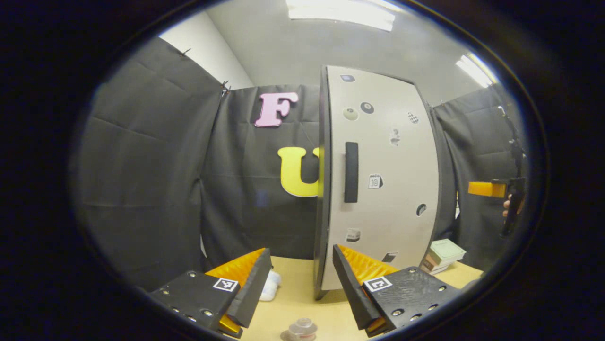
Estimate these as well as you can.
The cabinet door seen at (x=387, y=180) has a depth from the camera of 36.1 cm.
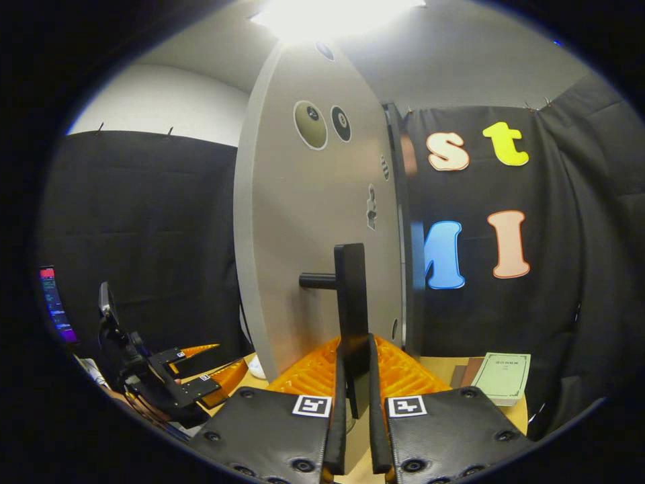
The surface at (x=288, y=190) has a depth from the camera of 11.5 cm.
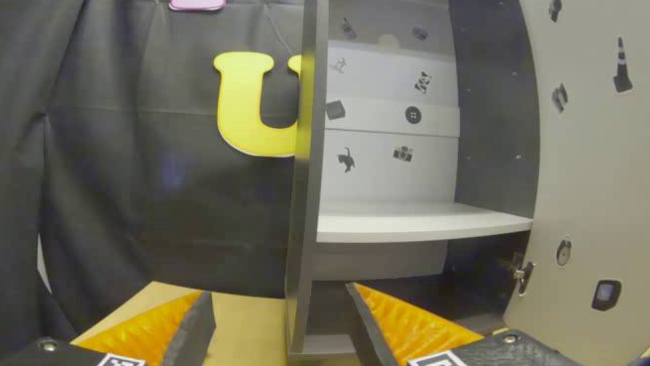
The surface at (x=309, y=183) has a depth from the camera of 36.8 cm.
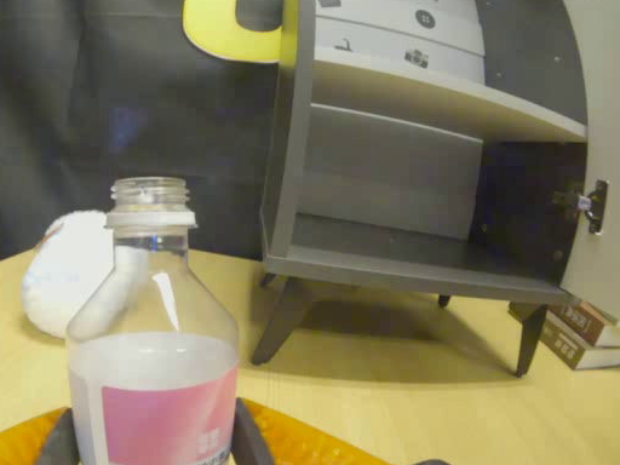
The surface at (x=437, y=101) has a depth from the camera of 40.3 cm.
